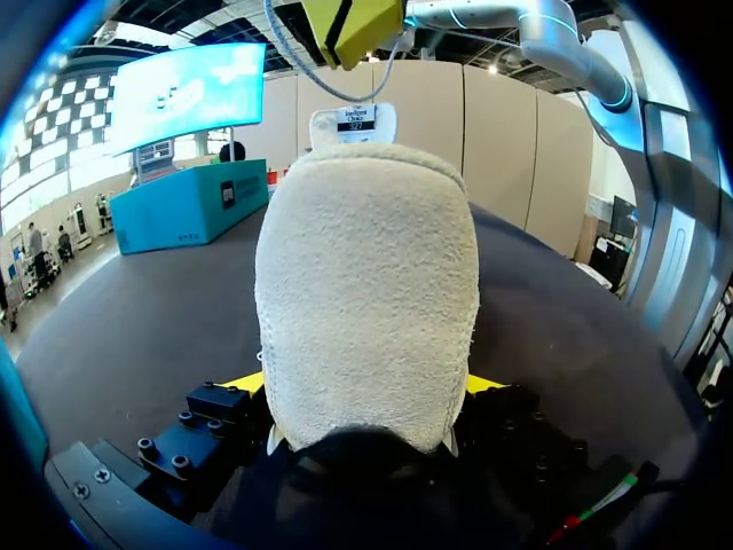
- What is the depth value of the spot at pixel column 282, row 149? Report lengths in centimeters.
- 212.9 cm.
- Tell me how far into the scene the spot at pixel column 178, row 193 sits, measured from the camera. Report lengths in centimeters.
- 30.9 cm.
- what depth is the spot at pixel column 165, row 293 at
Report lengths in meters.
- 0.218 m.
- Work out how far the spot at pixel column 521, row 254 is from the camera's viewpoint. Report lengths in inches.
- 12.9 in.
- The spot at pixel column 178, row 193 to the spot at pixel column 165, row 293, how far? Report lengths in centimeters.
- 21.0 cm.
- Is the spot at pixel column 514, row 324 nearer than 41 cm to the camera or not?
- Yes.
